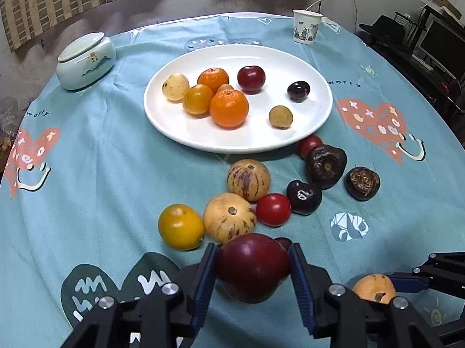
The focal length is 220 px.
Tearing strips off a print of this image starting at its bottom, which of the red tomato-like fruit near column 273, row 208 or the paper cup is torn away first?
The red tomato-like fruit
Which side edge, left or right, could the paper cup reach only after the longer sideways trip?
Left
